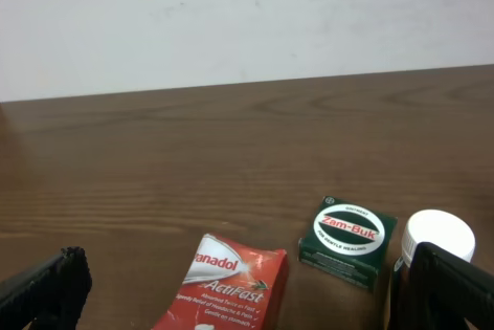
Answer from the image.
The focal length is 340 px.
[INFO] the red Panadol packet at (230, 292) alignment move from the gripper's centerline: 5 millimeters left and 120 millimeters down
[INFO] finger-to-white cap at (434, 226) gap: 122 millimeters
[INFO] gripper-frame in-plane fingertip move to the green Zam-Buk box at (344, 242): 83 millimeters right and 116 millimeters down
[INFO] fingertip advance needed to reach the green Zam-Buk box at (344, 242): 134 millimeters
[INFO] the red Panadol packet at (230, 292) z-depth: 229 millimeters
